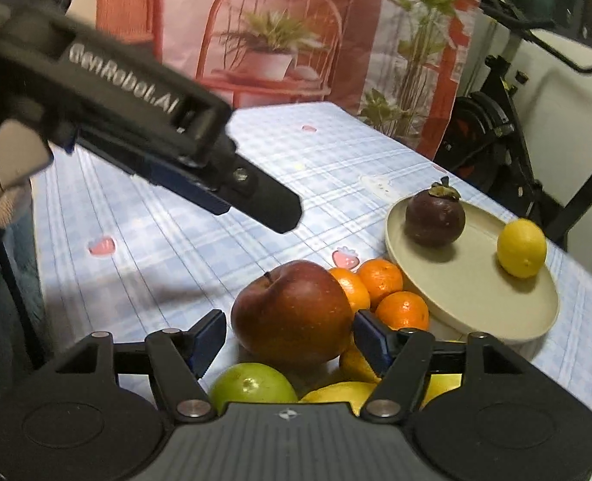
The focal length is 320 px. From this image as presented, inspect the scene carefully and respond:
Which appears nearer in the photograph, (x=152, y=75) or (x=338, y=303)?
(x=152, y=75)

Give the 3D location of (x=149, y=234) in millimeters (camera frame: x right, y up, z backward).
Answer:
(-125, 5, -257)

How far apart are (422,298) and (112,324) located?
0.214m

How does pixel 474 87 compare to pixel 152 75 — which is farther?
pixel 474 87

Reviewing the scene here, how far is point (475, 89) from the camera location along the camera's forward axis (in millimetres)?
1258

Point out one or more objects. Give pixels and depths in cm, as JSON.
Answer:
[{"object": "beige round plate", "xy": [480, 292], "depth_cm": 25.5}, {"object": "dark purple mangosteen", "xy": [435, 219], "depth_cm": 27.5}, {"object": "big red apple", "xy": [292, 312], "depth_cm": 13.3}, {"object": "green apple", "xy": [251, 385], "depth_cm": 13.0}, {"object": "bench", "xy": [187, 245], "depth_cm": 25.4}, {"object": "yellow lemon", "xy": [521, 254], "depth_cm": 25.4}]

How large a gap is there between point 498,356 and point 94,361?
0.367 feet

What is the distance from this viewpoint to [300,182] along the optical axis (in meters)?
0.362

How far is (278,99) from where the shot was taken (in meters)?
0.939

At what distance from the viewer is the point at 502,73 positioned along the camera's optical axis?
892 mm

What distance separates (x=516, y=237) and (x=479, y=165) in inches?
39.01

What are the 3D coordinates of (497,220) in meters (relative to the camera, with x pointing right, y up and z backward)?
(0.227, 0.022, -0.313)

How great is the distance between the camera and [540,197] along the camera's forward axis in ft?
2.704

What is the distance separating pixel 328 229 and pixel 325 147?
0.196 metres

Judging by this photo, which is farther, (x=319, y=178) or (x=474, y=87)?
(x=474, y=87)

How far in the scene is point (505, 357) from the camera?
70mm

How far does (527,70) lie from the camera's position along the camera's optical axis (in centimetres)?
99.3

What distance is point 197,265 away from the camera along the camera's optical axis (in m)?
0.239
